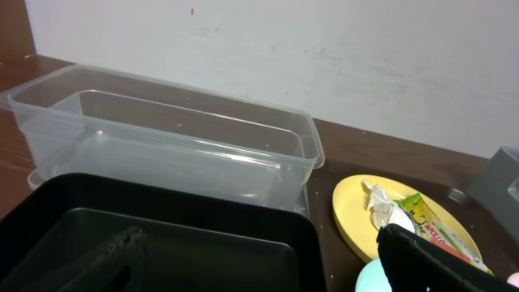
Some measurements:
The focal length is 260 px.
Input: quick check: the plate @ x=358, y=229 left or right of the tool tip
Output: Right.
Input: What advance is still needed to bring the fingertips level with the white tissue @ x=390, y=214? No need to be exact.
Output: I'd say 19 centimeters.
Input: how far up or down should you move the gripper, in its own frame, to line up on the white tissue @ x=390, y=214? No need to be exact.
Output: Move 15 centimeters down.
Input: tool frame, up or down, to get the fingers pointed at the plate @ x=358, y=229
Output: Move the gripper down.
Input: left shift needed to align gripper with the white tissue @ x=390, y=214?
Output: no
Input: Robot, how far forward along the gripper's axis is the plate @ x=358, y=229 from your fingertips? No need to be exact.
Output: The plate @ x=358, y=229: 18 centimeters.
